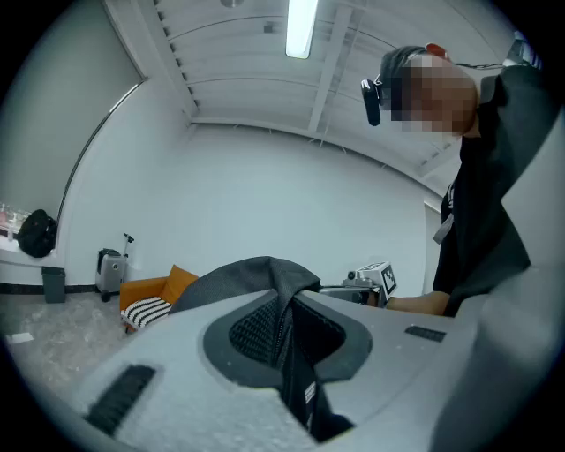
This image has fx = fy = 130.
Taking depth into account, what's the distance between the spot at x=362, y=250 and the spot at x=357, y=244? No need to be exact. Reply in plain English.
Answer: Around 10 centimetres.
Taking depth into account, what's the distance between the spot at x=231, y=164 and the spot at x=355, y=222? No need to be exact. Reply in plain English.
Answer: Around 165 centimetres.
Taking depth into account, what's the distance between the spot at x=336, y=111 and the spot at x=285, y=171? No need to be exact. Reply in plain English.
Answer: Around 99 centimetres.
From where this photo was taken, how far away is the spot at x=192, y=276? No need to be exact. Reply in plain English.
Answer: The spot at x=192, y=276 sits about 115 centimetres away.
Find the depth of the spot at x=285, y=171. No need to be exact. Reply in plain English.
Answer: Estimated at 154 centimetres.
